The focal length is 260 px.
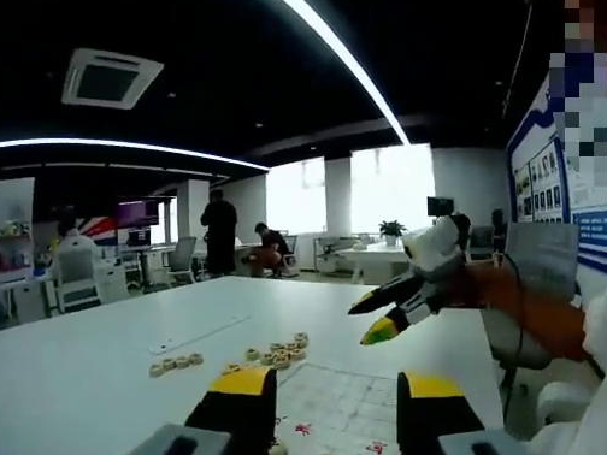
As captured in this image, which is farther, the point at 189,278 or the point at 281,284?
the point at 189,278

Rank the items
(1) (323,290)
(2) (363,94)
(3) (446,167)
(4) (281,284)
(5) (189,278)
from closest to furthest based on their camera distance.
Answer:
1. (1) (323,290)
2. (4) (281,284)
3. (5) (189,278)
4. (2) (363,94)
5. (3) (446,167)

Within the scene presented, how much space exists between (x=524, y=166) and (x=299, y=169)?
4.51 m

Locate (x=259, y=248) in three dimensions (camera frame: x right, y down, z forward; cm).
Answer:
(-71.3, 33.3, 407.8)

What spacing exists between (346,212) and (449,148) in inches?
95.62

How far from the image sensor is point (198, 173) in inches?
233.42

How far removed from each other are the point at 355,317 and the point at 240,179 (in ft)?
20.95

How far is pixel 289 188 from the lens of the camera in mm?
5802

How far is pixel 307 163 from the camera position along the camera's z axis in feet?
18.43

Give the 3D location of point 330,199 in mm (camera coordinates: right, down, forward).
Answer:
(552, -585, 5216)

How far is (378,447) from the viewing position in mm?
177

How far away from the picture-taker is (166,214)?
6359 mm

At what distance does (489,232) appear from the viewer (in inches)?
106.35

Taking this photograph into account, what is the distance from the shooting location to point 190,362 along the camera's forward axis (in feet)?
1.24

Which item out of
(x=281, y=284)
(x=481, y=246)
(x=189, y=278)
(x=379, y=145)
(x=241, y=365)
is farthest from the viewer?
(x=379, y=145)

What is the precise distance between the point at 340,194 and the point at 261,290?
14.308ft

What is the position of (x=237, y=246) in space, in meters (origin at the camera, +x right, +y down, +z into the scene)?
(-1.188, 0.319, 4.492)

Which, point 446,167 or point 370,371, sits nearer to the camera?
point 370,371

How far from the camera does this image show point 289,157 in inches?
225.61

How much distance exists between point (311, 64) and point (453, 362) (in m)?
3.03

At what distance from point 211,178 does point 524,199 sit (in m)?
6.87

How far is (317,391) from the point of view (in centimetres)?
29.6

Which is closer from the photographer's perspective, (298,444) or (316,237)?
(298,444)
